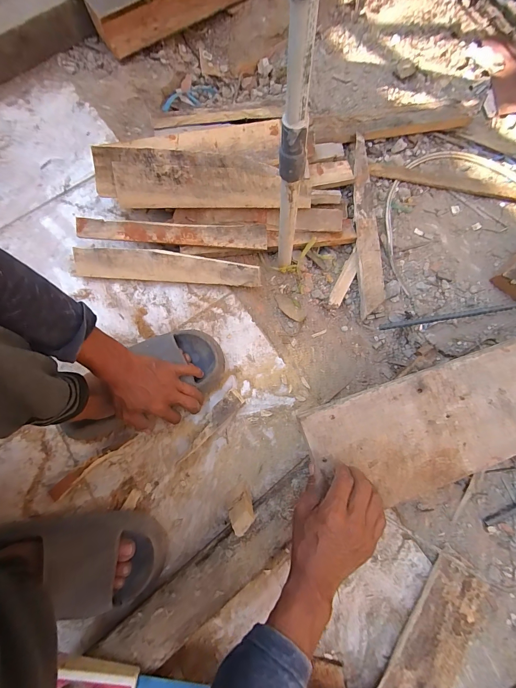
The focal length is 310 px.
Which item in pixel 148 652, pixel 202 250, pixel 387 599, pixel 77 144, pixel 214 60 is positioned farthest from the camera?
pixel 214 60

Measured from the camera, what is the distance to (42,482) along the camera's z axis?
1.679 ft

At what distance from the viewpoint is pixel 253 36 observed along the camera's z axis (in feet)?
2.755

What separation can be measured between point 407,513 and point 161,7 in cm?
120.0

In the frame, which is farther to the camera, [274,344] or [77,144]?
[77,144]

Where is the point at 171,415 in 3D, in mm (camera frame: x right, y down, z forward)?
(-132, 109, 467)

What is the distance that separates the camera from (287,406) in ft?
1.727

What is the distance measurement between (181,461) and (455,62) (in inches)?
47.56

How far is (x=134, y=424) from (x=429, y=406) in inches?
17.22

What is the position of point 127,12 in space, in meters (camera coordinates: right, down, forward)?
(-0.302, -0.769, 0.713)

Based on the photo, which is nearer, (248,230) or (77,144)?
(248,230)

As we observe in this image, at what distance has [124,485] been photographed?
0.503 meters

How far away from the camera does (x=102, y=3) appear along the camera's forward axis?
0.702 m

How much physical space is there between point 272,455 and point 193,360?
0.684 feet

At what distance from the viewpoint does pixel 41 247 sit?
2.066ft

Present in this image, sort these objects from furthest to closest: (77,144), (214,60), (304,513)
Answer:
(214,60) → (77,144) → (304,513)

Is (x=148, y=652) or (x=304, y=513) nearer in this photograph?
(x=304, y=513)

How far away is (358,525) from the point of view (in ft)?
1.086

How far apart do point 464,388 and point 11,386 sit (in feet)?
1.846

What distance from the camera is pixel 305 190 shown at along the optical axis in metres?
0.589

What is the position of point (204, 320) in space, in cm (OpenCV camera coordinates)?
(-9.9, -4.3, 57.4)

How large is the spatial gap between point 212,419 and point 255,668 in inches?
11.65

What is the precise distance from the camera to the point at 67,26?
0.747 metres
